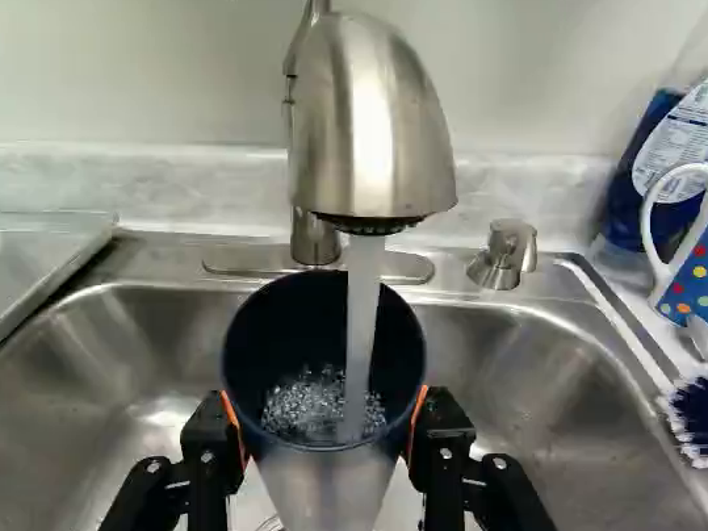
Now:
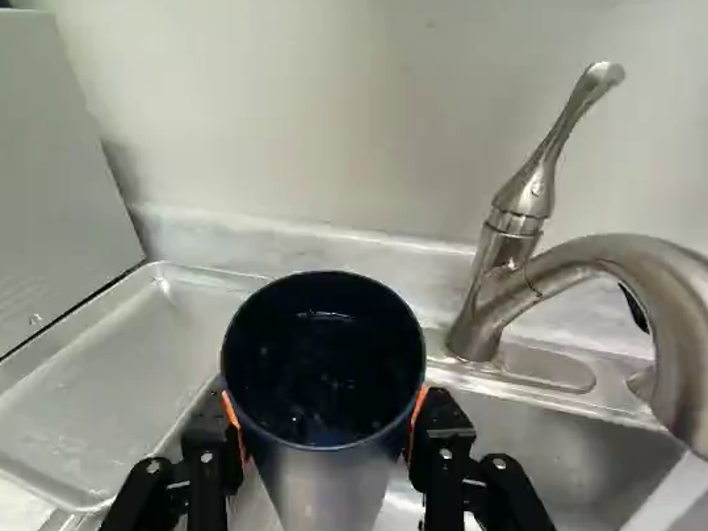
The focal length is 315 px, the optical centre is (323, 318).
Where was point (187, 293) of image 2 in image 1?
[17, 242]
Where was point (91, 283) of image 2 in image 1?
out of view
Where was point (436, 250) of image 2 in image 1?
[278, 158]
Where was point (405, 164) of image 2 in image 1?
[221, 57]
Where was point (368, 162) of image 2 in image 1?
[181, 58]
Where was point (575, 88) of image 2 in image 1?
out of view
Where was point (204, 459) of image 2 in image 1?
on the gripper
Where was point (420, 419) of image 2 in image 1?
on the gripper
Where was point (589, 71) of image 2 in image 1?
out of view
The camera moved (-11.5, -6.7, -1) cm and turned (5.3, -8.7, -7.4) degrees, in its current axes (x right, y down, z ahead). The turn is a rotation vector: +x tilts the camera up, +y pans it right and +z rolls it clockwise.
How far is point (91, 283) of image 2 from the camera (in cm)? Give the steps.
In image 1: out of view, so can't triangulate
Estimated depth ≈ 41.7 cm
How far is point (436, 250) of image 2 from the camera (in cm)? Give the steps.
In image 1: (278, 158)
Lens distortion: small
Corrected for the turn = (278, 158) rotated by (-5.3, 8.7, 7.4) degrees = (345, 193)
Disparity in x = 345 − 436 = -91 px
Pixels from centre = 345 − 323 = 22 px
Depth = (focal length × move right − pixels from centre × move ahead) / disparity = (315 × (-11.5) − 22 × (-1)) / (-91) = (-3622.5 − (-22)) / (-91) = -3600.5 / (-91) = 39.6 cm
